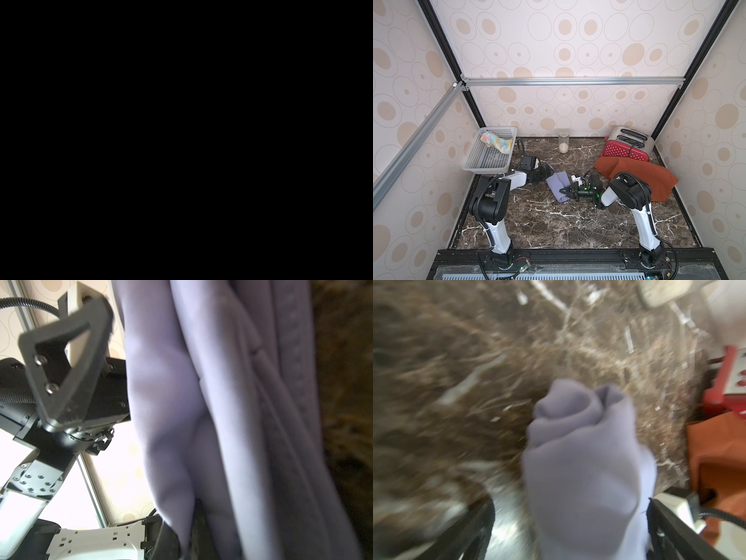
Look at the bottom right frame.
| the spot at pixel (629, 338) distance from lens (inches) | 6 |
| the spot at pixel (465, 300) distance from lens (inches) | 3 |
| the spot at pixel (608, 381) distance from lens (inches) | 6 |
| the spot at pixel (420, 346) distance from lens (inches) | 3 |
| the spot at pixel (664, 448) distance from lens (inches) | 9 |
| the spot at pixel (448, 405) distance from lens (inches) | 3 |
